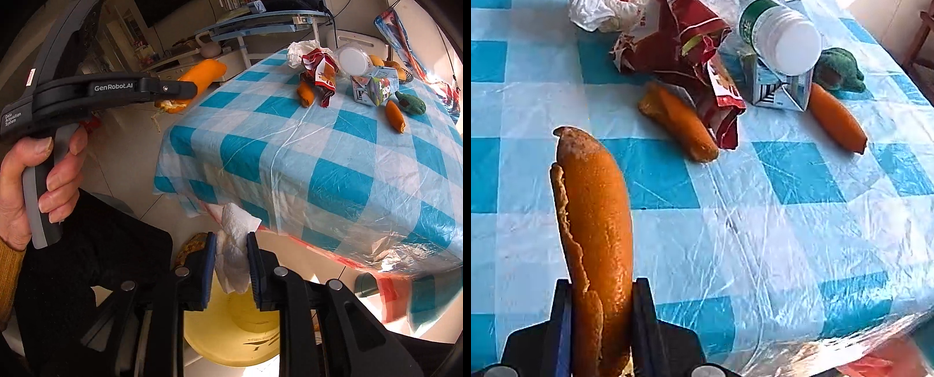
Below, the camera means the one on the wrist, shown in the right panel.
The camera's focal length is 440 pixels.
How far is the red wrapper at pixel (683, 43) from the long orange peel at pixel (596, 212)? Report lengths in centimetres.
~16.0 cm
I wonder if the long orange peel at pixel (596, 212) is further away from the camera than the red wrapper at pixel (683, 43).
No
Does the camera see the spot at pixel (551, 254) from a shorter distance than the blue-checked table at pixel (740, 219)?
Yes
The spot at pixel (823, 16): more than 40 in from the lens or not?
No
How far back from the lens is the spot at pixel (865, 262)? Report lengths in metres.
Roughly 0.251 m from the viewpoint.
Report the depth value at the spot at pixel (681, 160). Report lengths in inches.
10.4 in.
